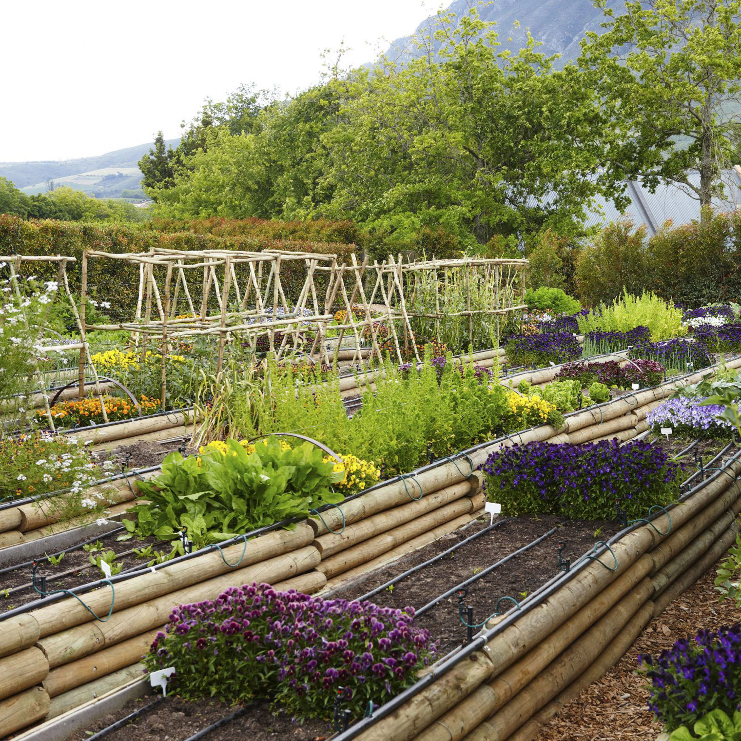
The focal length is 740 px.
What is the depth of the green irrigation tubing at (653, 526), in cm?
457.4
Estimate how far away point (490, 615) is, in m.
3.46
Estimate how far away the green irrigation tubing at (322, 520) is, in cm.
439.1
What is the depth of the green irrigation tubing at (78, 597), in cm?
328.3
